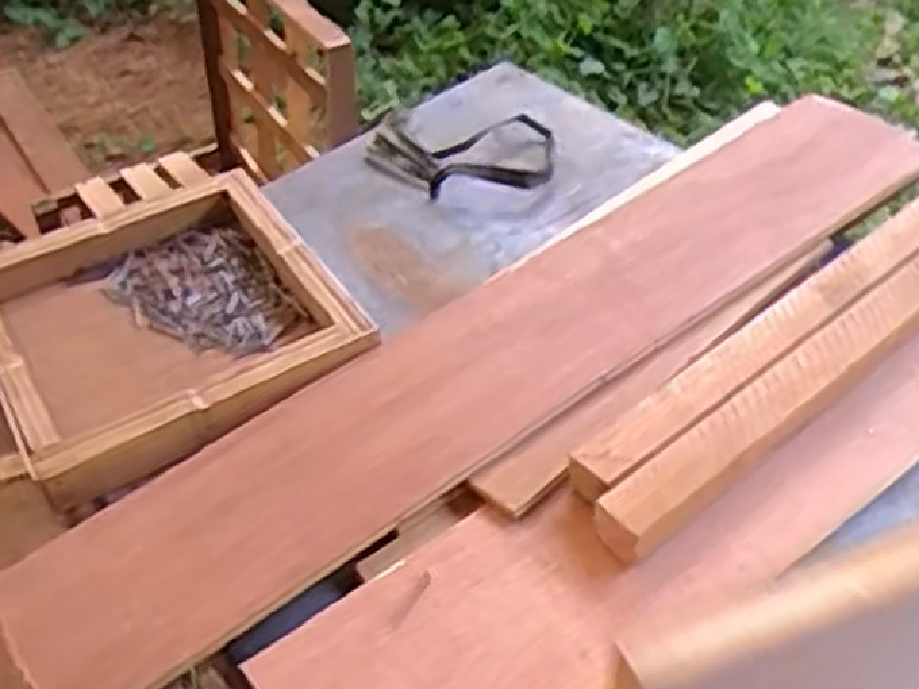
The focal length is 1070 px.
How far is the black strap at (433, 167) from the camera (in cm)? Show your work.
Edges: (366, 154), (555, 156)
Physical size: about 15.6 cm
Apparent size = sqrt((555 - 366)^2 + (156 - 154)^2) = 189 px
Depth = focal length * physical size / apparent size = 1070 * 15.6 / 189 = 88.3 cm
